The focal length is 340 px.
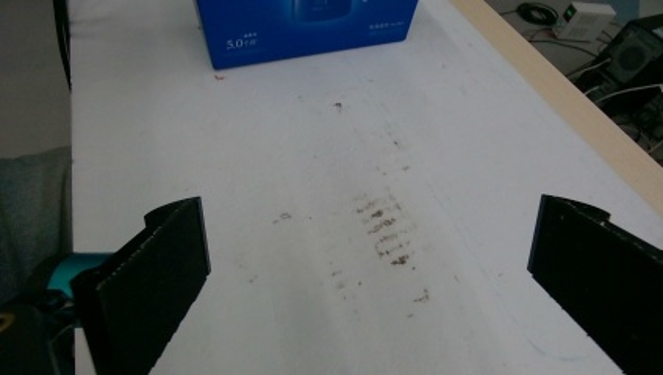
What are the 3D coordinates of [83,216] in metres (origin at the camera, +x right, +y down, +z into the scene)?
(-0.202, 0.024, 0.276)

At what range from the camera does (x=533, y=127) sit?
0.38m

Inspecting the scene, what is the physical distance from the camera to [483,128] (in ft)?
1.22

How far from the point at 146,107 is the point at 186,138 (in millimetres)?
61

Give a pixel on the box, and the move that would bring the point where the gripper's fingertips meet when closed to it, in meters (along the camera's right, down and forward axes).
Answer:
(304,24), offset (-0.038, -0.185, 0.258)

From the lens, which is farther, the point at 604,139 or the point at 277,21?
the point at 604,139

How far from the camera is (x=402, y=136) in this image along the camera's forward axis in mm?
355

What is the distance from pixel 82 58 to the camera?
37.1cm

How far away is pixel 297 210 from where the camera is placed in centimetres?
29.8

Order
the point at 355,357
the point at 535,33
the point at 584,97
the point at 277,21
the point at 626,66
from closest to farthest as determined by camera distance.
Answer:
1. the point at 355,357
2. the point at 277,21
3. the point at 584,97
4. the point at 626,66
5. the point at 535,33

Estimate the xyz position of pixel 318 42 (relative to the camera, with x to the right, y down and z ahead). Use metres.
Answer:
(-0.015, -0.169, 0.397)

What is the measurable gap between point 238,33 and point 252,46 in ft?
0.07

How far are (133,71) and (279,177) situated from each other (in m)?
0.21

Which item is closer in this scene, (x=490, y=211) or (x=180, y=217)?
(x=180, y=217)

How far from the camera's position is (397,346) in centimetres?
24.6

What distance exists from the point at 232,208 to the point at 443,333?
0.20 m

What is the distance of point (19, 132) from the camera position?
105.8cm

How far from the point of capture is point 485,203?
320 millimetres
